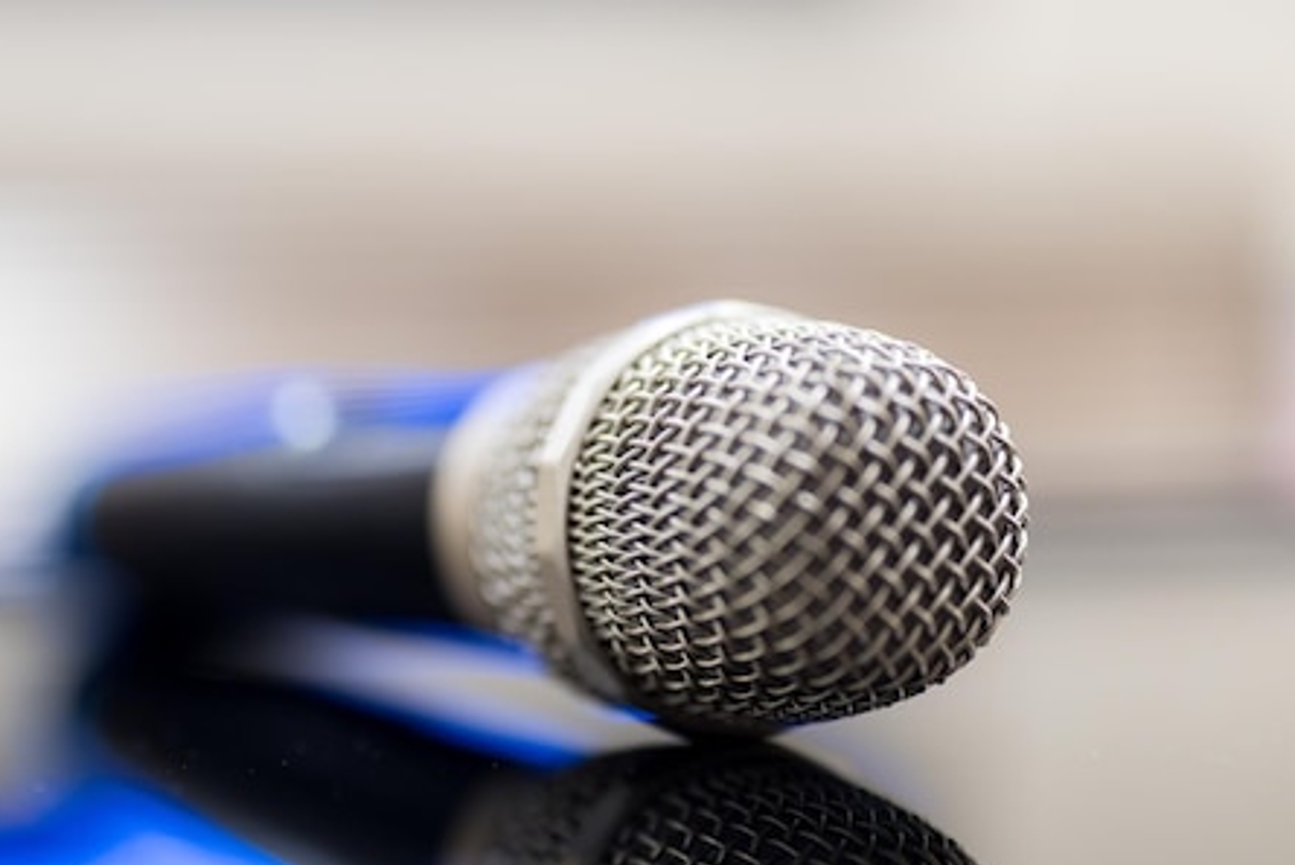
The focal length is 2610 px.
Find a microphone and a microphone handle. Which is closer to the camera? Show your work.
Microphone: at (635, 522), depth ≈ 30.3 cm
Microphone handle: at (283, 528), depth ≈ 42.0 cm
Compare the depths: 30.3 < 42.0
Closer to the camera: microphone
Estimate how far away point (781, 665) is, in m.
0.295
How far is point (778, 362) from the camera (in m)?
0.294
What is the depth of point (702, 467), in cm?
29.4
